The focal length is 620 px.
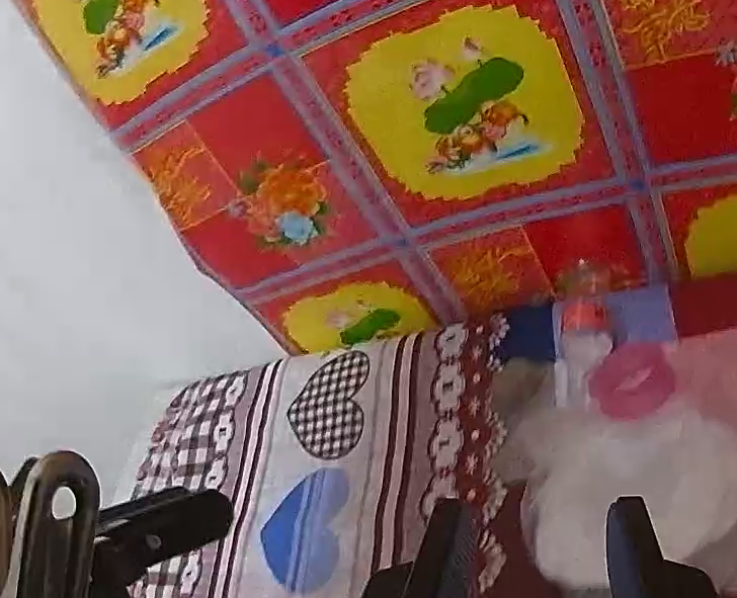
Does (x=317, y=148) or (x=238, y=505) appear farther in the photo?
(x=238, y=505)

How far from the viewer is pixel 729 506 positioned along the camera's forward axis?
0.706ft

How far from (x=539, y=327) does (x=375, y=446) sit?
131 millimetres

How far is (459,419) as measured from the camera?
371 millimetres

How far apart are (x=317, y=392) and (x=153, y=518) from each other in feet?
0.851

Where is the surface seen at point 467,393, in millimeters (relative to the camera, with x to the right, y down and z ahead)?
(61, 58, 379)

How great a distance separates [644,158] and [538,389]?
0.483 ft

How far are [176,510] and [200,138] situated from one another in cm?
22.7

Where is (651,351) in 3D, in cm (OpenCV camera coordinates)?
(14.4, 2.6, 29.6)

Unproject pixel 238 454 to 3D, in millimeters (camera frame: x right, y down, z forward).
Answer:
(-104, 115, 464)

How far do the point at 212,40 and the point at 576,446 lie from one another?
0.946 feet

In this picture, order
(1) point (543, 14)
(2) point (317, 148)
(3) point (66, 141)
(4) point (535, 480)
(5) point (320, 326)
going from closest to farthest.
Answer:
(1) point (543, 14) → (4) point (535, 480) → (2) point (317, 148) → (3) point (66, 141) → (5) point (320, 326)

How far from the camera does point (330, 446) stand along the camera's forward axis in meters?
0.420

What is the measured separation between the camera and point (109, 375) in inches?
24.75

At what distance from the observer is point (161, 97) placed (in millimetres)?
340

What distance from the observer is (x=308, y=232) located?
400 millimetres

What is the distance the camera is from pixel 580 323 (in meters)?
0.333

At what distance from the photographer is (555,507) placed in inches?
11.09

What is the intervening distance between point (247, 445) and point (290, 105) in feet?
0.840

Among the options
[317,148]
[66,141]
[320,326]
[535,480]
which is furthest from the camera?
[320,326]

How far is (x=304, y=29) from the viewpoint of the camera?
0.295 metres

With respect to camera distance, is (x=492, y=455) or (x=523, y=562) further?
(x=492, y=455)

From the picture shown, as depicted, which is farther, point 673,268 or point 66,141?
point 66,141
